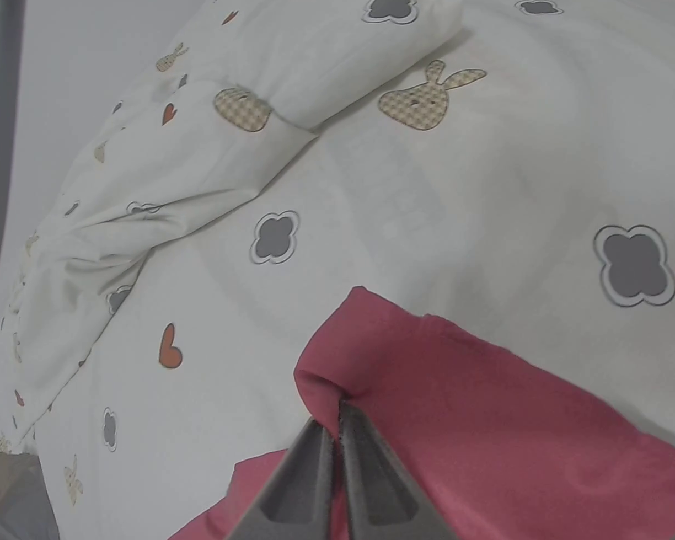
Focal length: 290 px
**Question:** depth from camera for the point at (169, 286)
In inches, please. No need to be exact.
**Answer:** 10 inches

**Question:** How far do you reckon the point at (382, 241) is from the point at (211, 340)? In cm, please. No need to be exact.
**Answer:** 15 centimetres

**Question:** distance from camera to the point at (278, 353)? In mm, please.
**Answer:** 175 millimetres

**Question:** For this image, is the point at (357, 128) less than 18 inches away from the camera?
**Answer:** yes

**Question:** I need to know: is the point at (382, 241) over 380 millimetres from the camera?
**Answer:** no

